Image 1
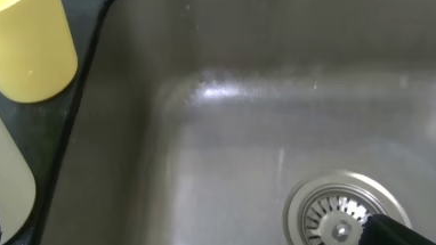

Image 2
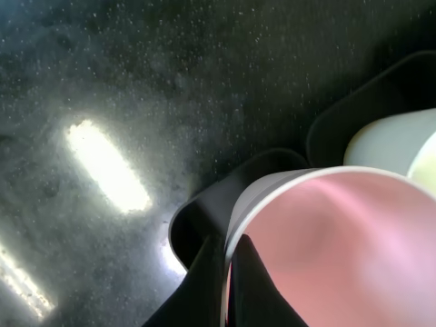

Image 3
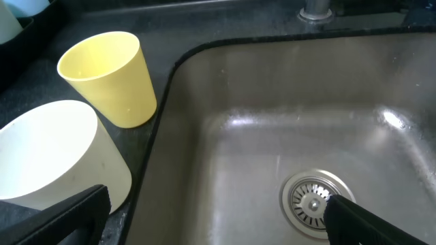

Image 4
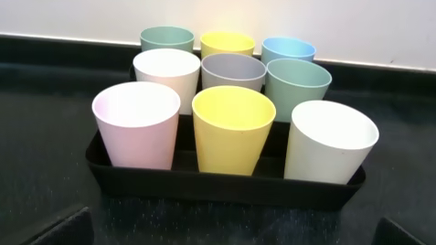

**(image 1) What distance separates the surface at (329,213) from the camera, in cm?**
40.1 centimeters.

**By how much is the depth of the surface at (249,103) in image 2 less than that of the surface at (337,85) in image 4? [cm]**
32.2 centimeters.

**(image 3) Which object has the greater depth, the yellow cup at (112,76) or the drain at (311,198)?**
The drain.

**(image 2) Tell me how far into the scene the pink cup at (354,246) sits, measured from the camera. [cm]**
14.6 centimeters.

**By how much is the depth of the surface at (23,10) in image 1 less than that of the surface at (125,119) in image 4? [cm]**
10.9 centimeters.

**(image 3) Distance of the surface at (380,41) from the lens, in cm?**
34.6 centimeters.

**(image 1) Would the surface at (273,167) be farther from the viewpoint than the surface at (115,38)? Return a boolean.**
True

